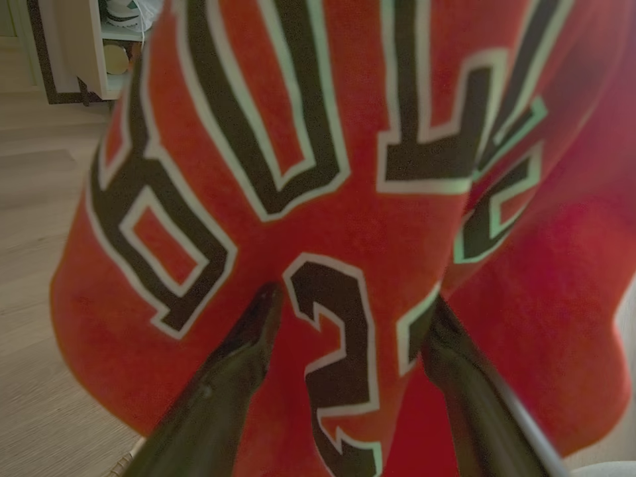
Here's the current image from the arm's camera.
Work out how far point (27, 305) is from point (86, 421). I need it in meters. 0.270 meters
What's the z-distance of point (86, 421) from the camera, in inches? 20.4 inches
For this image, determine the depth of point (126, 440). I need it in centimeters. 51.6 centimeters
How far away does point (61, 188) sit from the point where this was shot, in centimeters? 91.6 centimeters
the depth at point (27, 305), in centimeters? 64.0 centimeters
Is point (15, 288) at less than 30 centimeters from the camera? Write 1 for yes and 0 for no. 0
